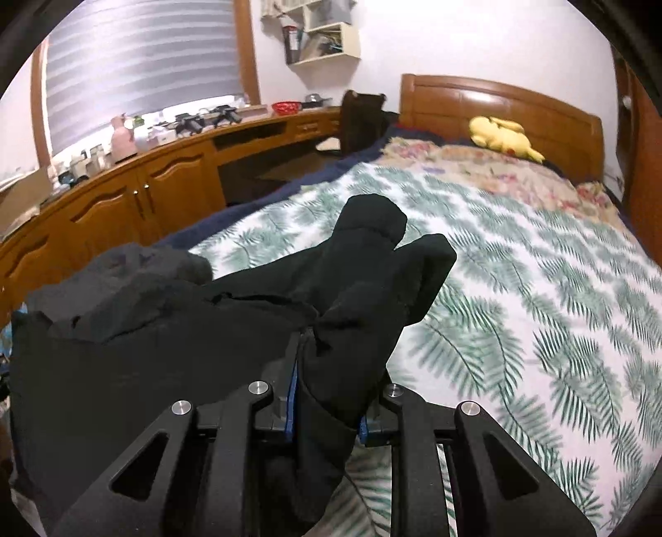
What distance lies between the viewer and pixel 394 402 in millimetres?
71

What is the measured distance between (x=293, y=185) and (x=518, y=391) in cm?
81.3

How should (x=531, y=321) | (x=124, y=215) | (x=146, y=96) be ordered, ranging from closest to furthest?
(x=531, y=321)
(x=124, y=215)
(x=146, y=96)

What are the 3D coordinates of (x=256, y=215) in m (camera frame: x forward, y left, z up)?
(0.624, 0.171, 0.152)

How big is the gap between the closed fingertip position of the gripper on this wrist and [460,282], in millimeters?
322

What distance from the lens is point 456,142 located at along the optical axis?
3.807ft

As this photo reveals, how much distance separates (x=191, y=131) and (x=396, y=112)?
1.36 meters

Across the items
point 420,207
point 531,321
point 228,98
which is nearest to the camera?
point 531,321

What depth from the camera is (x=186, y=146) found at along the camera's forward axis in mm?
887

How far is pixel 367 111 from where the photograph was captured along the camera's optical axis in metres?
1.12

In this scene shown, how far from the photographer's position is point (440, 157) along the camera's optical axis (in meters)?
1.08

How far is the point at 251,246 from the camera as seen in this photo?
0.51 metres

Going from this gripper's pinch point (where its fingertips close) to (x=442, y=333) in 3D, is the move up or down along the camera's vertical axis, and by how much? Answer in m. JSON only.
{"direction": "down", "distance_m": 0.039}

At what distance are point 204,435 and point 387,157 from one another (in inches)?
48.68

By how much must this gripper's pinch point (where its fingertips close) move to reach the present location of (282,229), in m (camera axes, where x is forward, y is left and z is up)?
(0.426, 0.093, 0.136)

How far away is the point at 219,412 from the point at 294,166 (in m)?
1.44

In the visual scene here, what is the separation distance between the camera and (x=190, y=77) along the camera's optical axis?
1067mm

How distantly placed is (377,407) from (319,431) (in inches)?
0.83

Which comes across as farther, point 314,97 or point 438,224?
point 314,97

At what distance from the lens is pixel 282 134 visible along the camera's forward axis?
1.31 metres

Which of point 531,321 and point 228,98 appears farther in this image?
point 228,98

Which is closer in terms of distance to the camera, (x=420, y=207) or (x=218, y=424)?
(x=218, y=424)

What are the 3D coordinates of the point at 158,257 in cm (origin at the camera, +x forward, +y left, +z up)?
(34.2, 26.2, 2.7)

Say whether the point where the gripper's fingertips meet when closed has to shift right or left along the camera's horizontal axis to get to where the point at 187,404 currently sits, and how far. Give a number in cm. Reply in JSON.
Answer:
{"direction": "left", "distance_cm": 4.4}

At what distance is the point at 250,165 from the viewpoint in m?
1.28

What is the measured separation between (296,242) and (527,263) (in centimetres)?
46.5

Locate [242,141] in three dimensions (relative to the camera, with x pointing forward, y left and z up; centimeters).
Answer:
(115.5, 42.7, 70.1)
